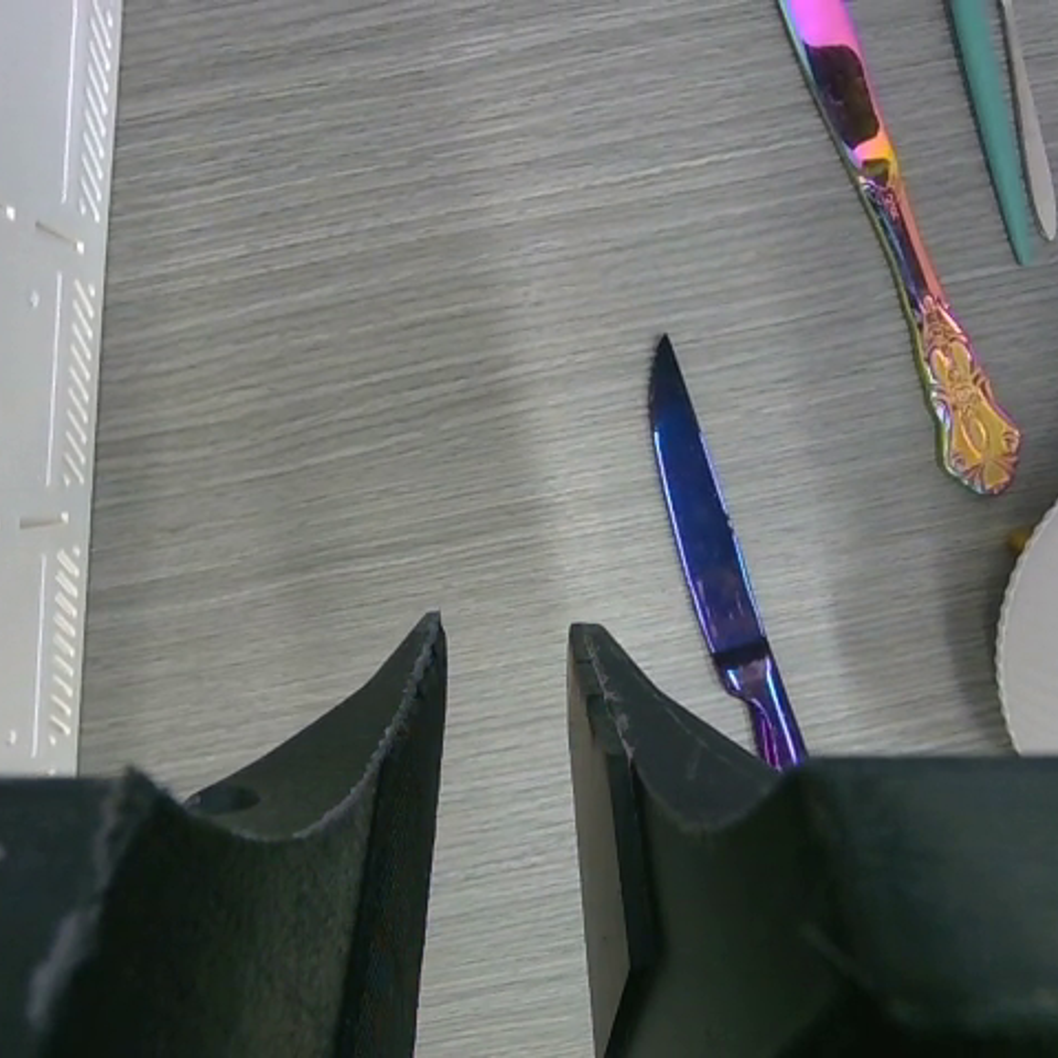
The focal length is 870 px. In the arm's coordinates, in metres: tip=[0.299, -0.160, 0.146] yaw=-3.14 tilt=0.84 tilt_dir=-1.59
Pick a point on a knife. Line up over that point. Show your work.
Knife: pixel (710, 552)
Where the gripper would land: (507, 576)
Offset right in the picture ~ 0.066 m
Offset up in the picture ~ 0.008 m
Picture right, in the arm's axes = (cos(yaw), sin(yaw)) = (cos(-3.14), sin(-3.14)) = (-1.000, -0.002)
Picture up, in the arm's axes = (-sin(yaw), cos(yaw)) = (0.002, -1.000)
Move = offset right * picture right + offset up * picture up = 0.066 * (-1.000, -0.002) + 0.008 * (0.002, -1.000) = (-0.066, -0.008) m
Target = tip + move = (0.299, -0.160) + (-0.066, -0.008) = (0.233, -0.168) m
Length of the move = sqrt((-0.066)**2 + (-0.008)**2) = 0.066 m
Lined up before moving (within 0.02 m)? 0.066 >= 0.02, so no
